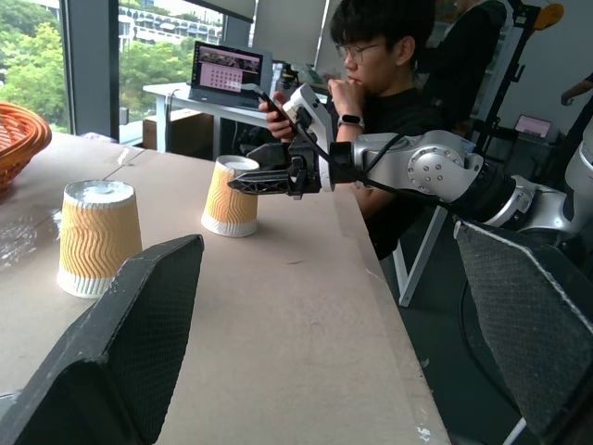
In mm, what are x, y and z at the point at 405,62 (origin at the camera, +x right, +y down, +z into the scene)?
(253, -378, 851)

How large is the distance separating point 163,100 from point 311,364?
1362mm

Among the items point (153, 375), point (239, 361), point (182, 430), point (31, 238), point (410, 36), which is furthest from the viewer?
point (410, 36)

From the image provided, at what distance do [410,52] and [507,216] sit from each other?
0.603m

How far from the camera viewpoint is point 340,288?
39.7 centimetres

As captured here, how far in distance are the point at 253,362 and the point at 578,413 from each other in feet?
0.812

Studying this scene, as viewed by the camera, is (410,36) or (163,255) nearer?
(163,255)

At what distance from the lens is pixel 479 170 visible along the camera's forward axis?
0.365 meters

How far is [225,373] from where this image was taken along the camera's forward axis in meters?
0.269

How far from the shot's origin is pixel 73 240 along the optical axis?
0.292m

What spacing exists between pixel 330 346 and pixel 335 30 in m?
0.772

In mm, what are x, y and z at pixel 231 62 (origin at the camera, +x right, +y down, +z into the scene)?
(-263, -650, 1465)

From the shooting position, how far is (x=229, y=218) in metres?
0.434

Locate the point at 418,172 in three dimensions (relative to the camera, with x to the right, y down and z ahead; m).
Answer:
(0.125, -0.053, 0.377)

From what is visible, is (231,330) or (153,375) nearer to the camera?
(153,375)

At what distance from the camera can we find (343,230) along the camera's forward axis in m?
0.531

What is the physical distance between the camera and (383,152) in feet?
1.250

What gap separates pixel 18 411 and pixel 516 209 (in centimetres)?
40.4

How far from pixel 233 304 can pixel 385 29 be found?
0.717m

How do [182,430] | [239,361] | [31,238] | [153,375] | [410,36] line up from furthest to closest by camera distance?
[410,36], [31,238], [239,361], [182,430], [153,375]

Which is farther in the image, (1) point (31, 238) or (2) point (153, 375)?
(1) point (31, 238)

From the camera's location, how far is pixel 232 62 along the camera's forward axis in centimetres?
146.5

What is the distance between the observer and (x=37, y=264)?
13.11 inches
